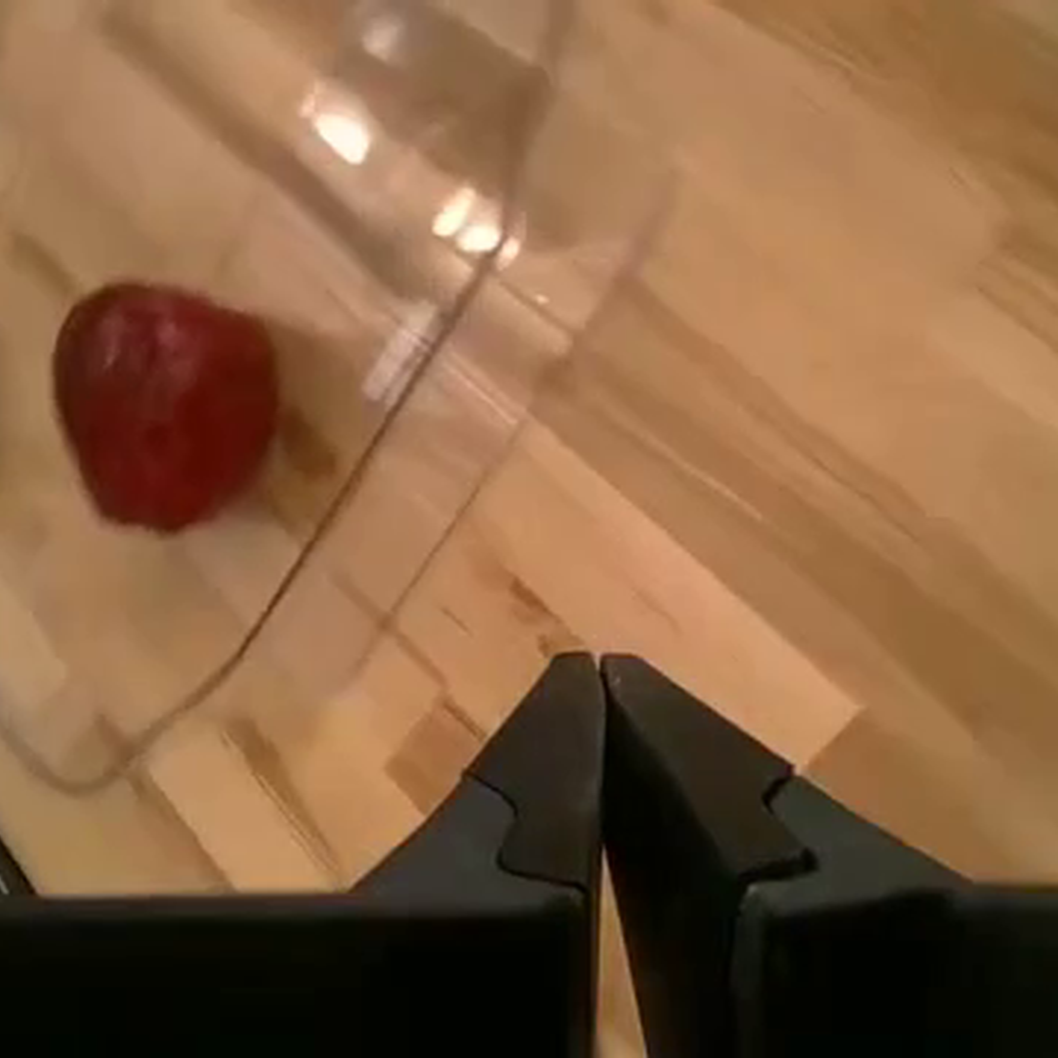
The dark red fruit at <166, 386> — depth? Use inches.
11.9 inches.

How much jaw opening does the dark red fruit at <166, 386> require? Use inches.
2.8 inches.

